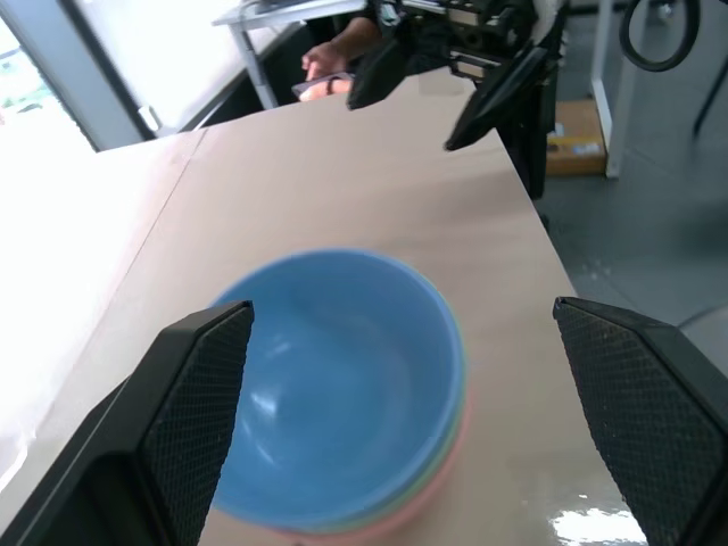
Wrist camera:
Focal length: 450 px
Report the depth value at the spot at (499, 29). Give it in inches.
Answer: 9.5 inches or so.
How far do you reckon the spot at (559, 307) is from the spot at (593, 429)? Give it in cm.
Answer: The distance is about 2.7 centimeters.
